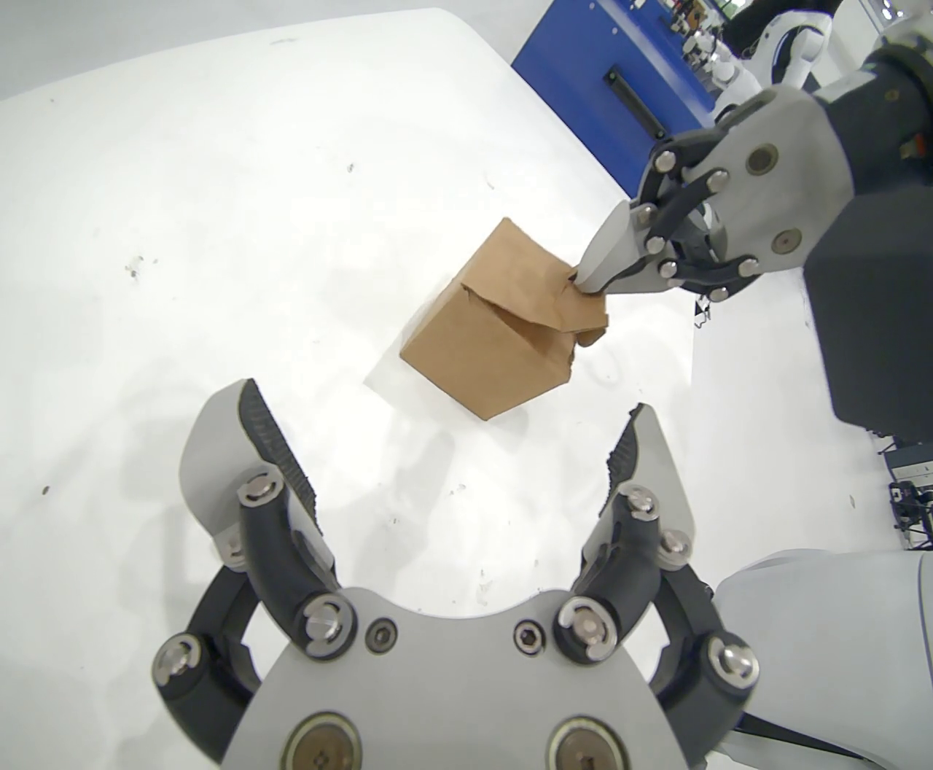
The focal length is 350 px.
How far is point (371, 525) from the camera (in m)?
0.193
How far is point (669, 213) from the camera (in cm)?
15.0
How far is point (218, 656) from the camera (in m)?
0.065
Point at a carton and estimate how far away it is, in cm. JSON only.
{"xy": [496, 343], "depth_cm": 19.5}
